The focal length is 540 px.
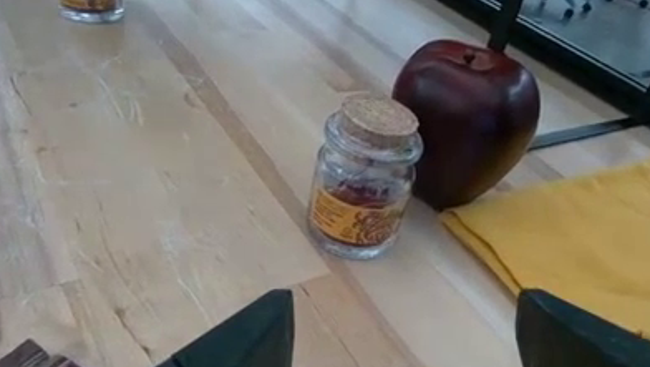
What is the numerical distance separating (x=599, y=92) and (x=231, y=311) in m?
0.369

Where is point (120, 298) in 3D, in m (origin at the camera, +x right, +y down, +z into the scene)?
(-0.071, 0.040, 0.191)

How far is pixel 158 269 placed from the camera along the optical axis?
20.4 cm

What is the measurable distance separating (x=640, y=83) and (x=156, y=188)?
36.8 centimetres

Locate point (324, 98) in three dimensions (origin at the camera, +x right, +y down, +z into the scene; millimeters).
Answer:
(0, -52, 341)

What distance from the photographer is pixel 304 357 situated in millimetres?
181

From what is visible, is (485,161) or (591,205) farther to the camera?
(591,205)

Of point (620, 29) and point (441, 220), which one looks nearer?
point (441, 220)

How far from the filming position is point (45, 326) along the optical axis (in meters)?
0.177

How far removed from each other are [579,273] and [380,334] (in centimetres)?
10.4

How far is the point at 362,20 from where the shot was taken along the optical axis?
47.2cm

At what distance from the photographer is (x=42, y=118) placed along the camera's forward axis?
0.271m

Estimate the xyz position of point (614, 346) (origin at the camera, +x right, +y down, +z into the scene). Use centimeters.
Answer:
(4.1, 2.3, 7.2)

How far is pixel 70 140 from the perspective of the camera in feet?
0.858

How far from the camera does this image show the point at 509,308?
217 mm

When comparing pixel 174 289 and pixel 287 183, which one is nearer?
pixel 174 289

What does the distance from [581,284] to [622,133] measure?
0.660 feet

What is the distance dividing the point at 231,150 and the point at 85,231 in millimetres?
85

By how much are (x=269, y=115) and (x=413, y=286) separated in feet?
0.465

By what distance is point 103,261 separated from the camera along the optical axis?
0.666 ft

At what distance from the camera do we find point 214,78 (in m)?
0.337

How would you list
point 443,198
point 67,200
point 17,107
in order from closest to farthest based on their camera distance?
point 67,200, point 443,198, point 17,107

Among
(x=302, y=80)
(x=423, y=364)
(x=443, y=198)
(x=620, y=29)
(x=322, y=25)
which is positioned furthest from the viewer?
(x=620, y=29)
